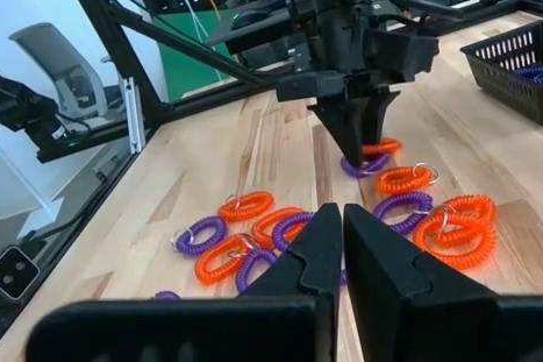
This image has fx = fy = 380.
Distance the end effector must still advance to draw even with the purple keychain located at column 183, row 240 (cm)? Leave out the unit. 23.2
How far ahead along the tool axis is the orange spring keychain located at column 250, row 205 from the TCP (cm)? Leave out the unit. 26.9
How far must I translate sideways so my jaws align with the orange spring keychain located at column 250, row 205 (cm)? 7.3 to the left
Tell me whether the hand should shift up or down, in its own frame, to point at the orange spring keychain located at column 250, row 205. down
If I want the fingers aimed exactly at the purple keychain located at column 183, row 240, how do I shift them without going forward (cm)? 13.8 to the left, then 16.2 down
